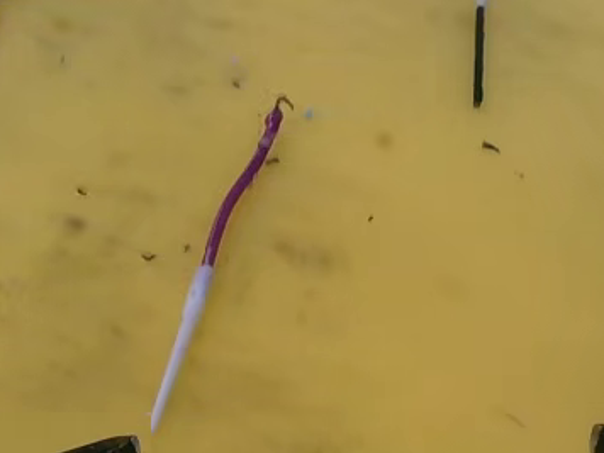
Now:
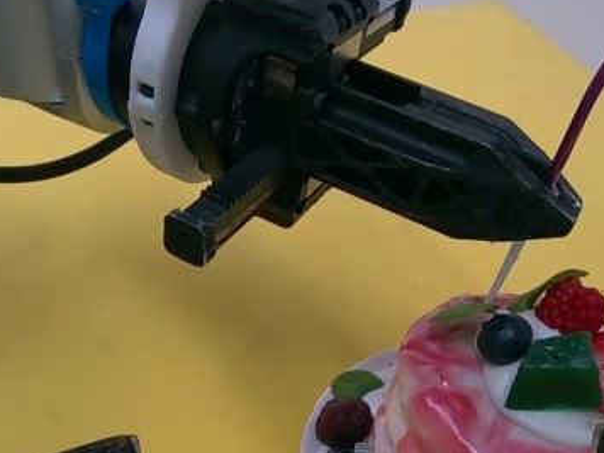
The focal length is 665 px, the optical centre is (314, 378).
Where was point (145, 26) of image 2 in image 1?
out of view
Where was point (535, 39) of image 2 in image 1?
out of view
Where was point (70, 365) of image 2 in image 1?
out of view
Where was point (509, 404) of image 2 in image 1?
out of view
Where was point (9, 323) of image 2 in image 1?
out of view
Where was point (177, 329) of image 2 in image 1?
out of view
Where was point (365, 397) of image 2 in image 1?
out of view
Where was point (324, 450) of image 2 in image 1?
out of view
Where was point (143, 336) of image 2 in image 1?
out of view
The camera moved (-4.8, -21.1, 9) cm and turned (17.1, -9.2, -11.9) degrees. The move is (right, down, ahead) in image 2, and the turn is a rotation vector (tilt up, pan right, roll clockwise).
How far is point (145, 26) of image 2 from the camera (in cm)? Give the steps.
Match in image 1: out of view, so can't triangulate
Depth by eye ≈ 16.9 cm
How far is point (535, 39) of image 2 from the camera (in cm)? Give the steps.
Match in image 1: out of view, so can't triangulate
Depth by eye ≈ 47.9 cm
